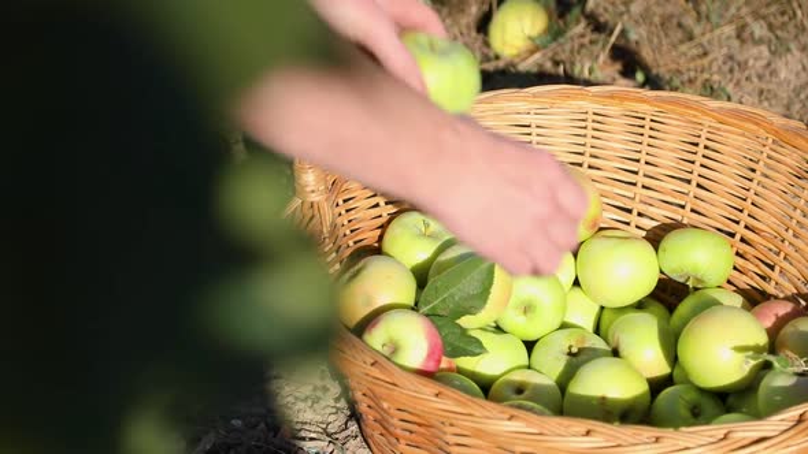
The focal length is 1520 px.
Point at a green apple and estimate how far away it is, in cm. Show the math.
Position in the image: (608, 393)
Edges: (566, 390), (649, 394)
Span in the image = √((649 - 566)² + (394 - 390)²) = 83 px
Physical span ≈ 6.9 cm
Depth = focal length · physical span / span in the image = 1520 · 6.9 / 83 = 126.4 cm
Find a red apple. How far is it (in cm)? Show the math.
Position in the image: (407, 341)
Edges: (371, 322), (441, 358)
Span in the image = √((441 - 371)² + (358 - 322)²) = 79 px
Physical span ≈ 6.6 cm
Depth = focal length · physical span / span in the image = 1520 · 6.6 / 79 = 127.0 cm
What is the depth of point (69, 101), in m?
0.62
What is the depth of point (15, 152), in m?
0.62
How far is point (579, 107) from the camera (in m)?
1.49
